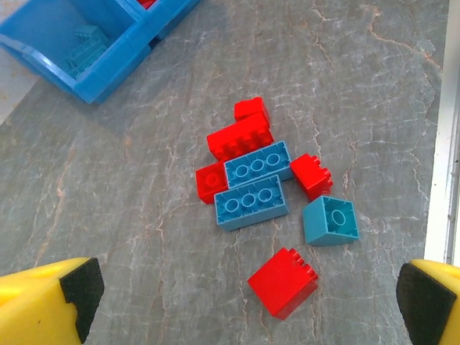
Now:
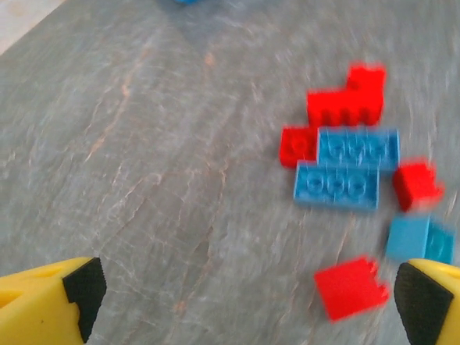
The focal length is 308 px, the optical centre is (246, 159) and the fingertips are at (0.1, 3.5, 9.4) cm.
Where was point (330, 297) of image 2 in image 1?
[265, 294]
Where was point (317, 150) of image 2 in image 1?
[226, 178]
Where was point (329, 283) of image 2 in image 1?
[261, 283]
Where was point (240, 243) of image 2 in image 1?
[189, 285]
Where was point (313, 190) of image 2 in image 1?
[232, 211]
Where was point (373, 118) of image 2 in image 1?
[263, 136]
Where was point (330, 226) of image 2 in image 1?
[259, 237]
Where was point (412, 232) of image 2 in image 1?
[316, 213]
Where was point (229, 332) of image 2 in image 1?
out of view
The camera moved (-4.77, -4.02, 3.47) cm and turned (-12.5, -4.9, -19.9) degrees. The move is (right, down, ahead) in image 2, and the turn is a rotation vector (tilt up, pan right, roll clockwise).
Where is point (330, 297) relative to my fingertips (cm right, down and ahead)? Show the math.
Same point in image 1: (265, 294)
Lens distortion: small
With the camera's turn undone = (265, 294) rotated by (12.5, 4.9, 19.9) degrees = (256, 224)
Disparity in x = 256 − 330 = -74 px
Pixels from centre = 256 − 246 = 10 px
Depth = (focal length × move right − pixels from centre × move ahead) / disparity = (308 × (-4.77) − 10 × 3.47) / (-74) = (-1469.16 − 34.7) / (-74) = -1503.86 / (-74) = 20.3 cm
Right of the camera = (x − centre x) × depth / focal length = (330 − 246) × 20.3 / 308 = 5.5 cm
Down from the camera = (y − centre y) × depth / focal length = (297 − 159) × 20.3 / 308 = 9.1 cm
From the fingertips = (right, down, depth) − fingertips = (5.5, 9.1, 20.3) − (0.1, 3.5, 9.4) = (5.4, 5.6, 10.9) cm
Between the fingers? no
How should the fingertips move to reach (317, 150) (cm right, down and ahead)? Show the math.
Same point in image 1: (226, 178)
Lens distortion: small
With the camera's turn undone = (226, 178) rotated by (12.5, 4.9, 19.9) degrees = (258, 108)
Disparity in x = 258 − 317 = -59 px
Pixels from centre = 258 − 246 = 12 px
Depth = (focal length × move right − pixels from centre × move ahead) / disparity = (308 × (-4.77) − 12 × 3.47) / (-59) = (-1469.16 − 41.64) / (-59) = -1510.8 / (-59) = 25.6 cm
Right of the camera = (x − centre x) × depth / focal length = (317 − 246) × 25.6 / 308 = 5.9 cm
Down from the camera = (y − centre y) × depth / focal length = (150 − 159) × 25.6 / 308 = -0.7 cm
From the fingertips = (right, down, depth) − fingertips = (5.9, -0.7, 25.6) − (0.1, 3.5, 9.4) = (5.8, -4.2, 16.2) cm
Between the fingers? no
